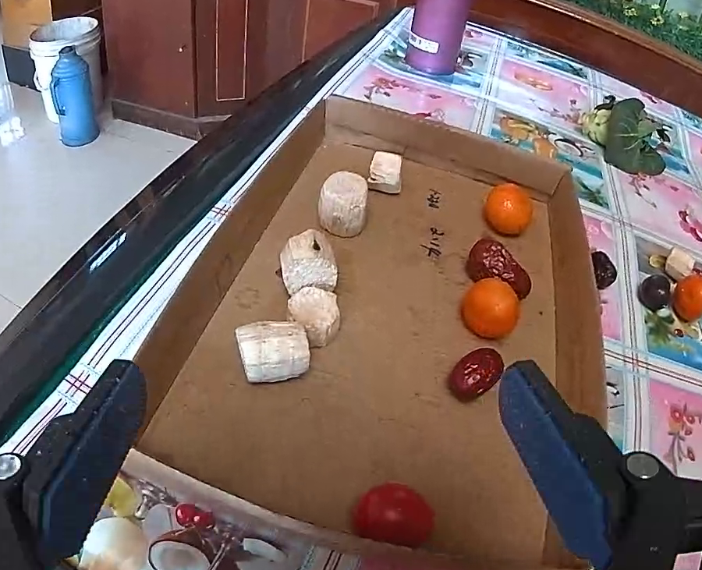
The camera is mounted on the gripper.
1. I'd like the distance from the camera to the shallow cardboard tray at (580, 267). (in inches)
11.0 inches
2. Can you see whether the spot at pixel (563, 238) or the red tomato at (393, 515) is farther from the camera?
the spot at pixel (563, 238)
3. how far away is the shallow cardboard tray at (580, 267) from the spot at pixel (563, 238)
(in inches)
1.8 inches
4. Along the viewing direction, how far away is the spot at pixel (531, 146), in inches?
17.1 inches
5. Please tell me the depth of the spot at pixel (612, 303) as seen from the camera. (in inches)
12.1 inches
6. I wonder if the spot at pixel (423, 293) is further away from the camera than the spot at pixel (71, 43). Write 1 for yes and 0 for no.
0
